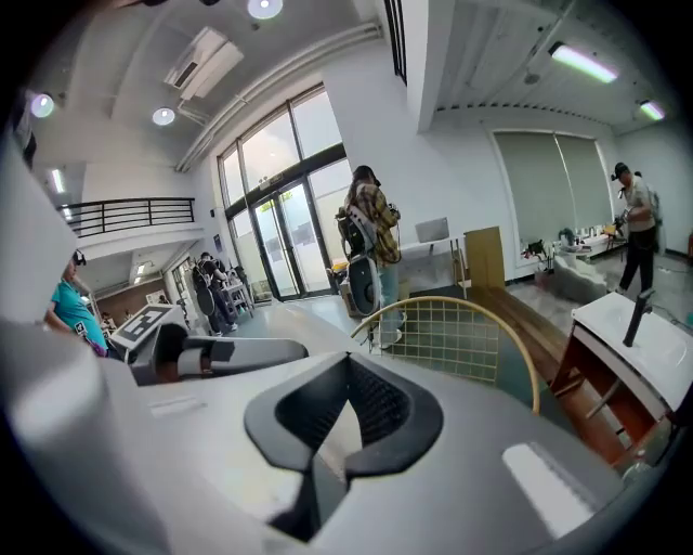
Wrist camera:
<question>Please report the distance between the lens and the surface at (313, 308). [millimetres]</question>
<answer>2679 millimetres</answer>
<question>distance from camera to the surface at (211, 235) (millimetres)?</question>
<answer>3415 millimetres</answer>
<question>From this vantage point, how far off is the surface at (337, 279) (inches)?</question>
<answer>103.9 inches</answer>
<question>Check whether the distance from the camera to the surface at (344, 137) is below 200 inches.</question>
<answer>yes</answer>
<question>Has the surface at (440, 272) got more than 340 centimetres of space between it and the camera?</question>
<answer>no</answer>
